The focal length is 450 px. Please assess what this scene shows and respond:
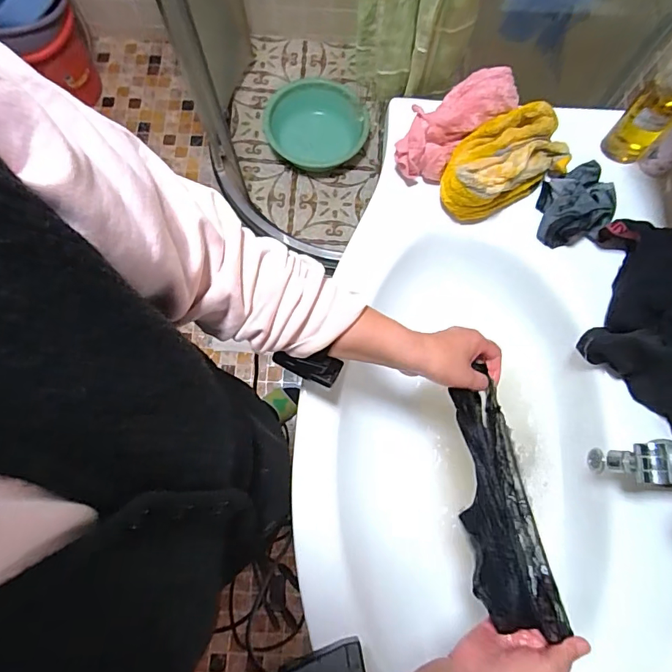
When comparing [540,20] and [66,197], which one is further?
[540,20]

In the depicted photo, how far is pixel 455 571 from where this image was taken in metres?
0.59

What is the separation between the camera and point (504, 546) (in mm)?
416

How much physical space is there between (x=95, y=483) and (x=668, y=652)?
0.63m

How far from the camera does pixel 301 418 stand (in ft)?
1.77

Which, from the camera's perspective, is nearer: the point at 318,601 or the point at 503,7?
the point at 318,601

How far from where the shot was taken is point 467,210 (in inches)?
23.44

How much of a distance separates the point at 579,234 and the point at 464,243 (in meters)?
0.16

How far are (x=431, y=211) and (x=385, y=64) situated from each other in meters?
0.22

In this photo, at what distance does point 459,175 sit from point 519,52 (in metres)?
0.35

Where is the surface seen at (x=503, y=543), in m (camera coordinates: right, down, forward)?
(0.156, 0.192, 0.417)

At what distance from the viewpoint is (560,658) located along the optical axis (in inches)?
14.82

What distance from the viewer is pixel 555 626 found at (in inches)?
15.41

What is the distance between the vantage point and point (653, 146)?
2.038 ft

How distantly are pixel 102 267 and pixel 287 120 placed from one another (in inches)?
66.98

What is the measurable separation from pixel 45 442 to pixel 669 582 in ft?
2.12

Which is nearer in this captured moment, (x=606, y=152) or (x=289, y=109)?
(x=606, y=152)

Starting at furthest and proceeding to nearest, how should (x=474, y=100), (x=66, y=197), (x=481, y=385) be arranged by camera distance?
(x=474, y=100) → (x=481, y=385) → (x=66, y=197)

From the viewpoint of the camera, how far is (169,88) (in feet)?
5.94

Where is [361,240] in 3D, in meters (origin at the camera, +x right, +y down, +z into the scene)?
(0.033, -0.125, 0.589)

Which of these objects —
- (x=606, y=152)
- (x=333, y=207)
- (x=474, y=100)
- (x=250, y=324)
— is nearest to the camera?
(x=250, y=324)

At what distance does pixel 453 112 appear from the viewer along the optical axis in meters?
0.59

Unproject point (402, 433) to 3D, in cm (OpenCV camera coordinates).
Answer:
(9.5, 13.8, 64.1)
